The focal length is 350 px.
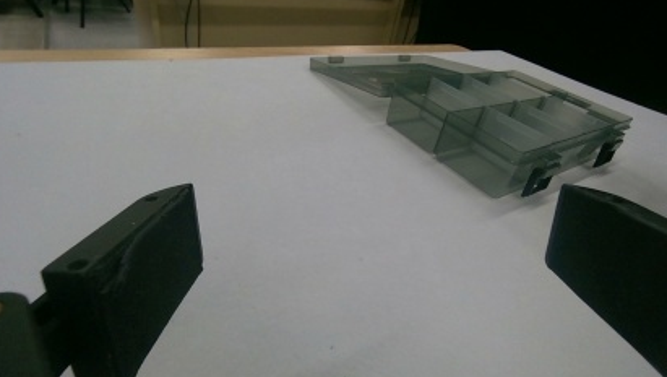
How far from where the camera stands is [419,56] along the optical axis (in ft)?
1.638

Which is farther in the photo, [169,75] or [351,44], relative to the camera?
[351,44]

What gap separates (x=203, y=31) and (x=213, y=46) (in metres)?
0.069

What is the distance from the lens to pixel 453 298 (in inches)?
6.93

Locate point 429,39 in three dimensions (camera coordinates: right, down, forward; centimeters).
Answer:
(42.6, -65.9, 156.0)

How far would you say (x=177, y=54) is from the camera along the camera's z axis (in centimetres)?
43.8

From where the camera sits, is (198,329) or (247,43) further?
(247,43)

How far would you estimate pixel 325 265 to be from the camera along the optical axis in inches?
7.09

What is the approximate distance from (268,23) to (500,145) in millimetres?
1549

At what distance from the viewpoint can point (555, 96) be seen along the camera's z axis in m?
0.373

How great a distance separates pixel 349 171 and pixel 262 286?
116 millimetres

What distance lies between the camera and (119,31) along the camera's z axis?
2.456m

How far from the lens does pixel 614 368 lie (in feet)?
0.521

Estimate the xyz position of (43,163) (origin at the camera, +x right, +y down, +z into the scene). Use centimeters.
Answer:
(-17.2, -1.5, 20.8)

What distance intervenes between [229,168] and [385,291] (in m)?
0.130

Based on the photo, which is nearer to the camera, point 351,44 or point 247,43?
point 247,43

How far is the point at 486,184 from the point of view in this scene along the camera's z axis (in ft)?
0.838
